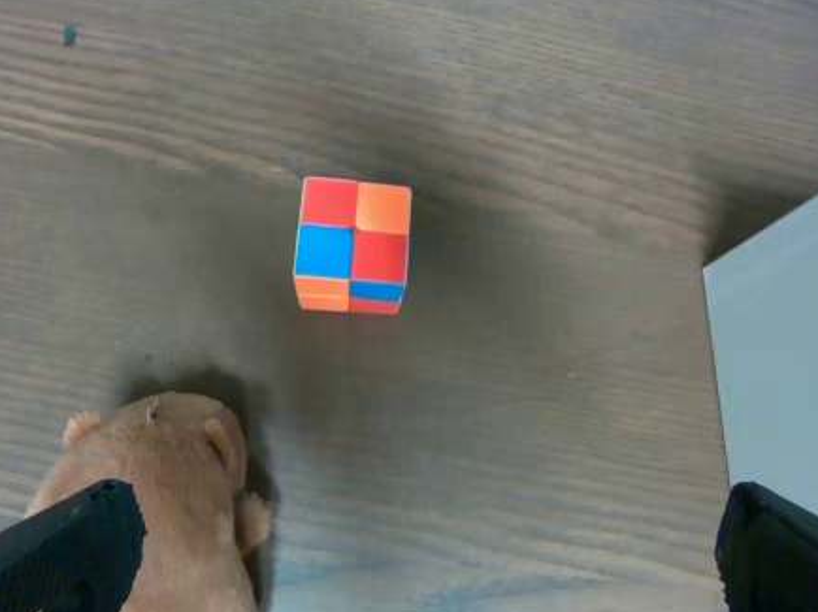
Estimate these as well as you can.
Distance of the brown furry plush toy @ (166, 447) from the lens, in cm? 21.7 centimetres
Judging by the image, how wide do you think the cube @ (355, 213) is, in cm? 5.0 centimetres
distance from the cube @ (355, 213) to the brown furry plush toy @ (166, 447), in cm? 12.5 centimetres
distance from camera to the cube @ (355, 213), in cm? 27.7 centimetres
